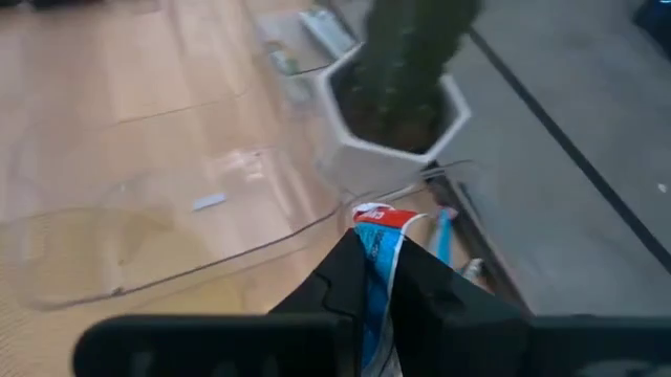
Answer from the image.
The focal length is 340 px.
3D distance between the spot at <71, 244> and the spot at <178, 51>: 0.291m
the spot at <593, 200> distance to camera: 1.352m
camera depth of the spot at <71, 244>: 0.349m
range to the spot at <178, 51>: 0.481m
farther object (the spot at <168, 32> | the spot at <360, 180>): the spot at <168, 32>
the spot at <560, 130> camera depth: 1.594m
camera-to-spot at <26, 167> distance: 0.380m
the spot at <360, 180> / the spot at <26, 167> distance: 0.377m
